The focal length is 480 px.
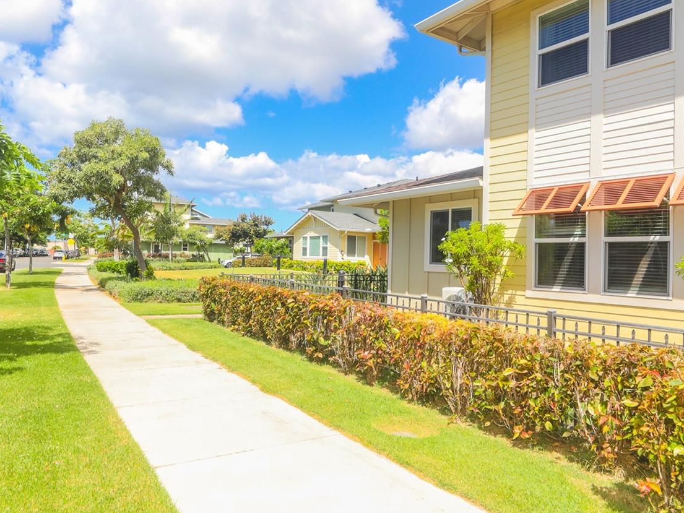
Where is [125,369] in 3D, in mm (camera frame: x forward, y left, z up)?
(7116, 3217, -1663)

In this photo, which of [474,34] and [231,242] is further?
[231,242]

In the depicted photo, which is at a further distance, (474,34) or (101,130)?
(101,130)

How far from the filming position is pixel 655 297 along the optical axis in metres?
6.85

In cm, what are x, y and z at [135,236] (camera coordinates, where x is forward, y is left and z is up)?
(2007, 875, 85)

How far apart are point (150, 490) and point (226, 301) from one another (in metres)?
7.56

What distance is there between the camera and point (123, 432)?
4.61 m

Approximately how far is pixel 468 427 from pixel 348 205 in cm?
765

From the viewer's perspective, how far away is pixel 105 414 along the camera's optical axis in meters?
5.10

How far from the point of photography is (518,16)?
8713 millimetres

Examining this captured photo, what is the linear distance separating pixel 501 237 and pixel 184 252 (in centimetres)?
4535

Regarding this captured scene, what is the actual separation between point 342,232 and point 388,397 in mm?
25373

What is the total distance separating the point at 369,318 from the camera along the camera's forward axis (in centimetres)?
658

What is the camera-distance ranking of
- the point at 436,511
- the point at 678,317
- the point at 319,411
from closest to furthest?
the point at 436,511 → the point at 319,411 → the point at 678,317

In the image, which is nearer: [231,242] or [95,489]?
[95,489]

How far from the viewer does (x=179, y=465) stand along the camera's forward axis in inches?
156

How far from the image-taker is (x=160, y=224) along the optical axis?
22.5m

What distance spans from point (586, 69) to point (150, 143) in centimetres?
1630

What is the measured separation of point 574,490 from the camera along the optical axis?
12.2 ft

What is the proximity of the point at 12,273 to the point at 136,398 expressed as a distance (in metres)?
28.1

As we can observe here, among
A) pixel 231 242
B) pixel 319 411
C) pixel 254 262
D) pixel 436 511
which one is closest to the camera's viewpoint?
pixel 436 511

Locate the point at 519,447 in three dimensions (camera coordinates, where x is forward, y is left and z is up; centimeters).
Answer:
(457, -164, -176)

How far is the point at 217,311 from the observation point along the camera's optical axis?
454 inches
